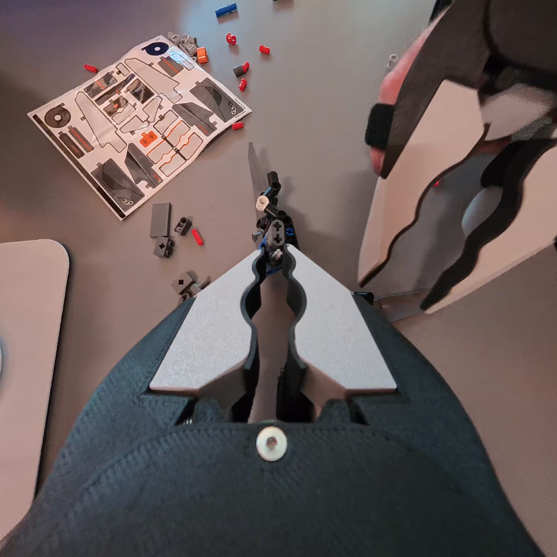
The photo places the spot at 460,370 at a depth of seven inches.
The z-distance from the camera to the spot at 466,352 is seven inches.
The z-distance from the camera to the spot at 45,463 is seven inches.
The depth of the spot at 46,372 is eight inches.
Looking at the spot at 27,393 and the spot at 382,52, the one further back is the spot at 382,52.
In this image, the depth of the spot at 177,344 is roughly three inches.
